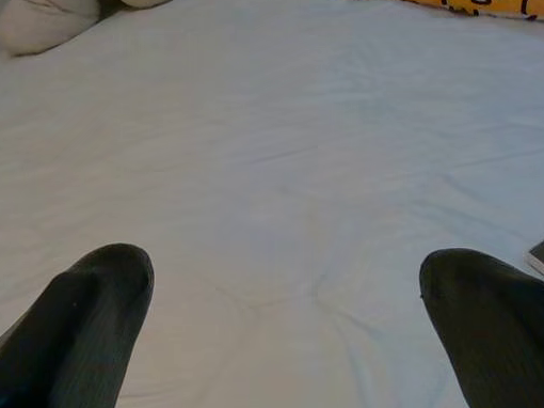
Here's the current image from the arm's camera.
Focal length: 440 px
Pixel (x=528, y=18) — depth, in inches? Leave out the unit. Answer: 18.6
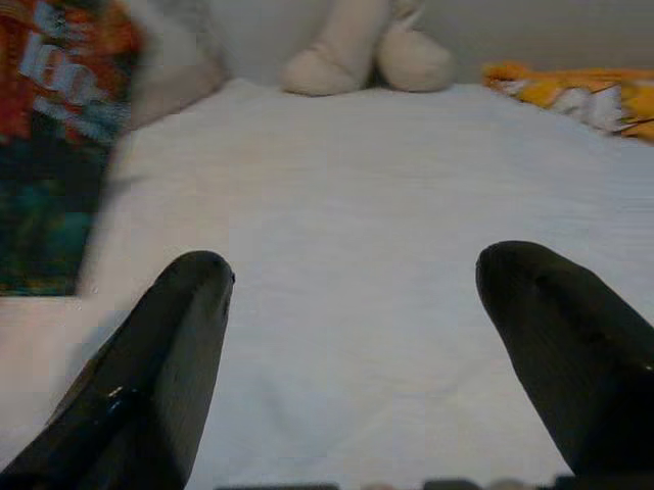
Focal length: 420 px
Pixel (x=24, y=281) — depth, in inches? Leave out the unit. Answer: 9.6
